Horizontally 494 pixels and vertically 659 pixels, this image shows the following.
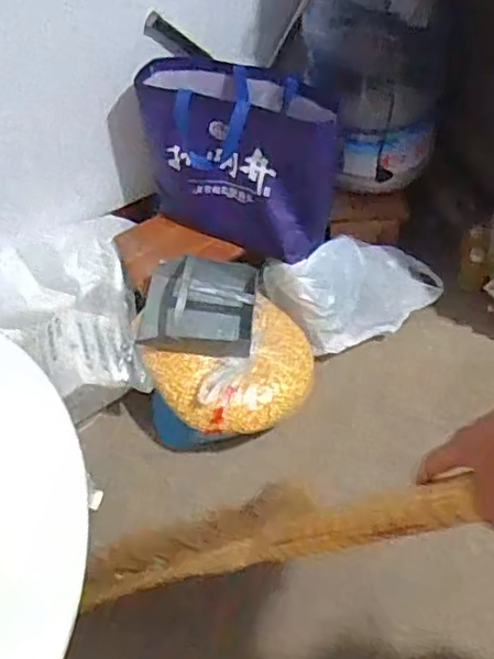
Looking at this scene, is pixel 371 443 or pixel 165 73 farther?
pixel 371 443

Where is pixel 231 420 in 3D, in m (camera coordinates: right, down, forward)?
(-0.024, 0.148, 1.123)

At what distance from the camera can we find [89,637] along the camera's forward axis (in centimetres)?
109.9

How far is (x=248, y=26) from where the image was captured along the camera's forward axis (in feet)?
3.86

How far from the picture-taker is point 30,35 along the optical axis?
1084mm

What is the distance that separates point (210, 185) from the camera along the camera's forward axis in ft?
3.92

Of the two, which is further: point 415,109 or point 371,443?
point 371,443

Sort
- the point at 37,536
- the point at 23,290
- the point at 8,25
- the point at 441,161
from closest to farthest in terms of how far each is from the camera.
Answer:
the point at 37,536, the point at 8,25, the point at 441,161, the point at 23,290

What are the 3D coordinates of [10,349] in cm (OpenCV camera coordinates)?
(-35.7, 2.7, 102.5)

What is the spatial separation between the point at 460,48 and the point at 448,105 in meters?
0.11

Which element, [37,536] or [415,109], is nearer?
[37,536]

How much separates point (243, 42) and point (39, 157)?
1.479 feet

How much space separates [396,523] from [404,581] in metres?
0.57

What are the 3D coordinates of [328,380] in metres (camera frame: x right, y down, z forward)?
(0.160, 0.094, 1.301)

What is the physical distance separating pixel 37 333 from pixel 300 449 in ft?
1.75

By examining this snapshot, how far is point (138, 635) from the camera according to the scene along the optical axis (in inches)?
43.49

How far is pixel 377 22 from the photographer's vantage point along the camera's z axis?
100.8cm

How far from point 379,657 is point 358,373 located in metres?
0.48

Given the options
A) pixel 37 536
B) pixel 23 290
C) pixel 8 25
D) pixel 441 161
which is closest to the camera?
pixel 37 536

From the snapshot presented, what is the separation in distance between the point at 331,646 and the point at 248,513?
254 millimetres

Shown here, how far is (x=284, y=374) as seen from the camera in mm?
1156

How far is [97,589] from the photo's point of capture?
97.3cm

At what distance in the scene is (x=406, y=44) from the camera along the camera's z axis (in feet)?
3.35
